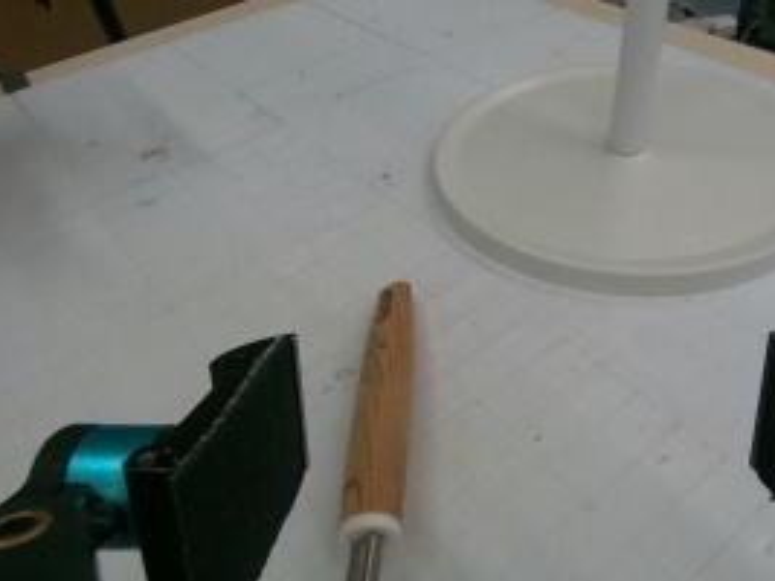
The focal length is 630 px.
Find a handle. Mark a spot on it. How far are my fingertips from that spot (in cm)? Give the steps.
Where the fingertips would meet: pixel (513, 384), depth ≈ 11.2 cm
Handle: pixel (372, 506), depth ≈ 18.6 cm
Forward = object depth - fingertip depth = 18.6 - 11.2 = 7.4 cm
Right of the fingertips ≈ -3.6 cm
Down from the fingertips ≈ 4.0 cm
Straight-line distance = √(forward² + right² + down²) = √(7.4² + (-3.6)² + 4.0²) = 9.1 cm
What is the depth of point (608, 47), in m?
0.45
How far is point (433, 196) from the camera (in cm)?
33.7
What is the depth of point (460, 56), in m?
0.46
